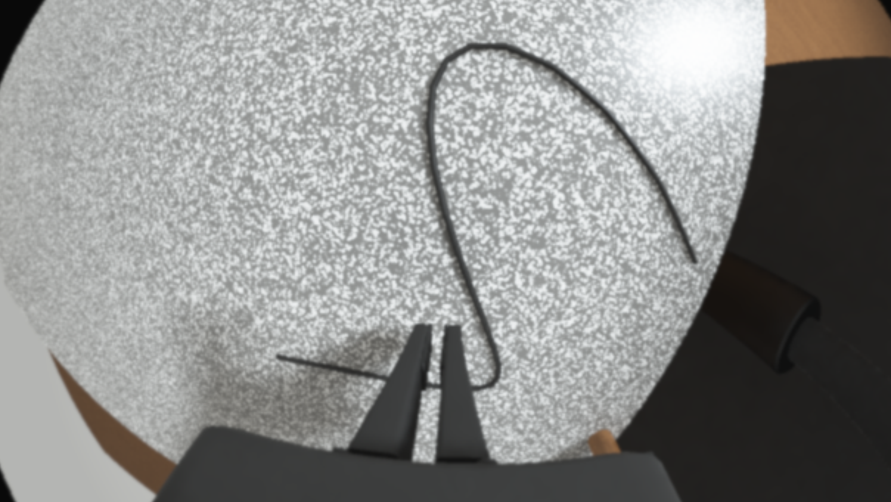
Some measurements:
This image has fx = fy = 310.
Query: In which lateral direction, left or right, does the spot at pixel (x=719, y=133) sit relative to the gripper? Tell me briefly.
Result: The spot at pixel (x=719, y=133) is positioned to the gripper's right.
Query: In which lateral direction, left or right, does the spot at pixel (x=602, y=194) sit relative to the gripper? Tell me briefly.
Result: The spot at pixel (x=602, y=194) is positioned to the gripper's right.
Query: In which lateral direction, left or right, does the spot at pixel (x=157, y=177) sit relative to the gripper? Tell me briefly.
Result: The spot at pixel (x=157, y=177) is positioned to the gripper's left.
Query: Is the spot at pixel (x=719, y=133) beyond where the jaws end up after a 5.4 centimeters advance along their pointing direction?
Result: no
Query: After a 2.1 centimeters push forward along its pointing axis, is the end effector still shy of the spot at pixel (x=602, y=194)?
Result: yes
